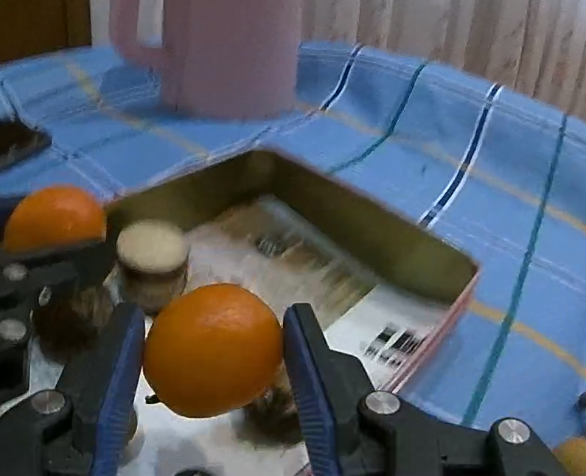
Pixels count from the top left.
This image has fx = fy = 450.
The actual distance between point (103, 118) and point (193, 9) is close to 12.7 cm.
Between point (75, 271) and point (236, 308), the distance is 5.6 cm.
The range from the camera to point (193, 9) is 34.7 cm.
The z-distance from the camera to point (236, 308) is 11.4 cm.
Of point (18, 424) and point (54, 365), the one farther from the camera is point (54, 365).
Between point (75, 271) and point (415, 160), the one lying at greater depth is point (415, 160).
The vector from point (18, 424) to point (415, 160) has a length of 35.9 cm.
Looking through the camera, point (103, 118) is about 36.6 cm away.
